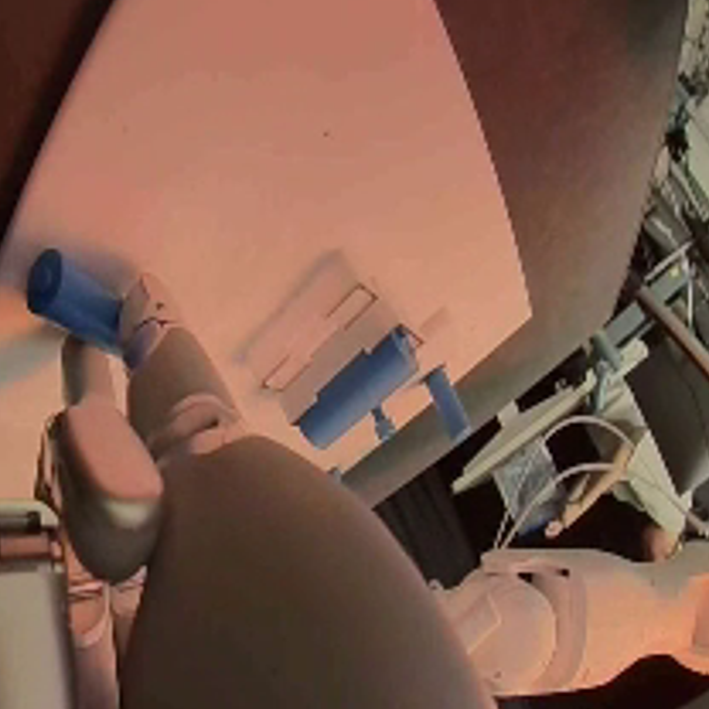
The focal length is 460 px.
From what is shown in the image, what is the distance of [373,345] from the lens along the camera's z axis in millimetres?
204

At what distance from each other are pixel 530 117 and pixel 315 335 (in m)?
0.119

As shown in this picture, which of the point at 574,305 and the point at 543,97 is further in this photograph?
the point at 574,305

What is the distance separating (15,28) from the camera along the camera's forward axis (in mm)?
64

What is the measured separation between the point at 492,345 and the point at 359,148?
28.3cm

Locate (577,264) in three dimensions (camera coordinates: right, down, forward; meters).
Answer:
(0.193, -0.065, 0.388)

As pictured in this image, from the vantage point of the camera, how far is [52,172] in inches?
3.32

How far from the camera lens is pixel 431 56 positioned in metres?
0.132

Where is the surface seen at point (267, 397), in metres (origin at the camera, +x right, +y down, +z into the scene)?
(-0.042, 0.017, 0.222)

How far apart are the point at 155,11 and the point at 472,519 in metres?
2.620

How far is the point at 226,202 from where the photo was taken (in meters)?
0.125

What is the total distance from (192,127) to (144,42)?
2.3cm

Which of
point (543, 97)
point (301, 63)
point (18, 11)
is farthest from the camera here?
point (543, 97)

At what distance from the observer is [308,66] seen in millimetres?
111

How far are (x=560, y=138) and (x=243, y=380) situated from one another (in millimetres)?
181

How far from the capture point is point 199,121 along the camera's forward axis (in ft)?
0.334

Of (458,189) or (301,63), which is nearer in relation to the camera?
(301,63)

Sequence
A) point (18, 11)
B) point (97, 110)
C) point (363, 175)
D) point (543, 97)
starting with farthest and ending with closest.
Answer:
point (543, 97) → point (363, 175) → point (97, 110) → point (18, 11)

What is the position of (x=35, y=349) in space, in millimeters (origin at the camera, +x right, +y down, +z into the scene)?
(-93, -4, 113)

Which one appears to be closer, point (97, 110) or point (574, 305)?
point (97, 110)

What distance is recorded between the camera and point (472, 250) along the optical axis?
24.0 cm

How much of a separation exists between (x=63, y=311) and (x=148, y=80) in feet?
0.163

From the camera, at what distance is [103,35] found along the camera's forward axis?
7.4cm
